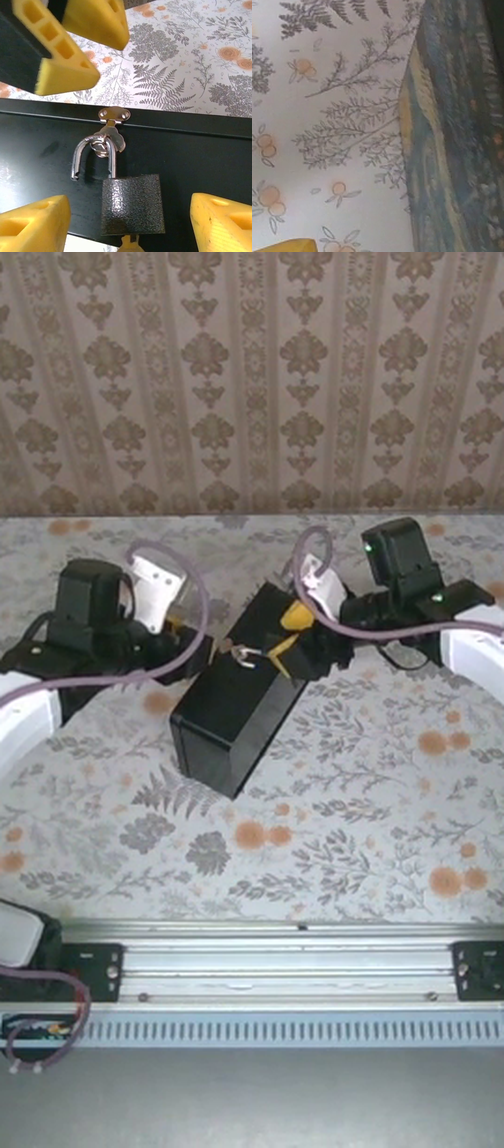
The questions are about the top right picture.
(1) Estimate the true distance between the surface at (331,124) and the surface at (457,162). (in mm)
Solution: 149 millimetres
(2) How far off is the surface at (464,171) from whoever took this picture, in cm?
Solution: 17.2 centimetres
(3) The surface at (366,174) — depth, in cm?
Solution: 30.1 centimetres
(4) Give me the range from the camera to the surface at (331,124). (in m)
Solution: 0.314 metres
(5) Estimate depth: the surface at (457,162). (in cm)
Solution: 18.0 centimetres
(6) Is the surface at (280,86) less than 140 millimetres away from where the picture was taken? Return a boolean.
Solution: false
